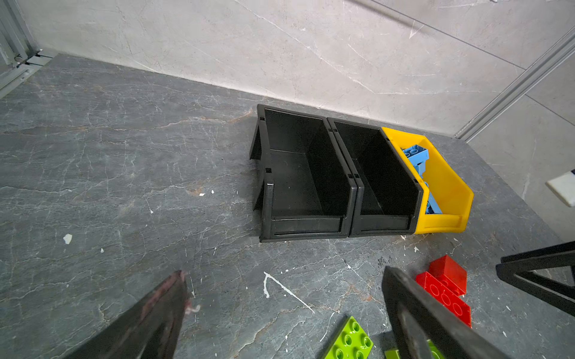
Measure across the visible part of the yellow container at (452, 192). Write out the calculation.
Physical span ≈ 18.4 cm
Edge pixels: (419, 134), (450, 232)
Span in the image = √((450 − 419)² + (232 − 134)²) = 103 px
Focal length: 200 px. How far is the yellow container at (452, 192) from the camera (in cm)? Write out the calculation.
Depth = focal length × physical span ÷ span in the image = 200 × 18.4 ÷ 103 = 35.7 cm
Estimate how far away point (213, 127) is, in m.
0.359
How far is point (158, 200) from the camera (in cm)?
25.0
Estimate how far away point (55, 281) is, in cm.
17.8
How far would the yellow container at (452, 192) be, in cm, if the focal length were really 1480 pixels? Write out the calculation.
Depth = focal length × physical span ÷ span in the image = 1480 × 18.4 ÷ 103 = 264.4 cm
